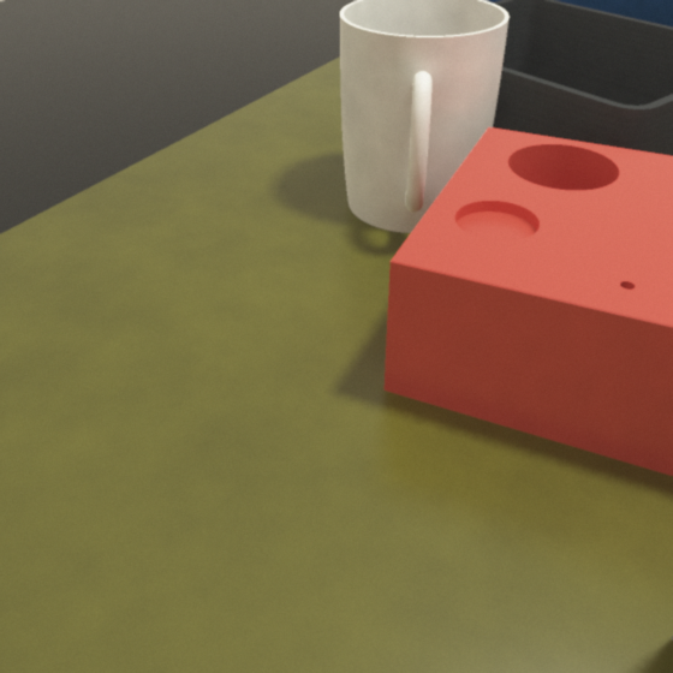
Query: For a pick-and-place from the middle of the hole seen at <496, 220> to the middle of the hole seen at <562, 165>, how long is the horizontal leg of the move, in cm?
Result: 7
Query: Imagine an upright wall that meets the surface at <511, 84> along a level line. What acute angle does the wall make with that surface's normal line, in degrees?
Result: 90
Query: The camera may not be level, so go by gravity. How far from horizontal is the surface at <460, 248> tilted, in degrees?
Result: 0
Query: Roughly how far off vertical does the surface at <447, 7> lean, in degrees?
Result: 0
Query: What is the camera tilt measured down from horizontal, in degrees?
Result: 38
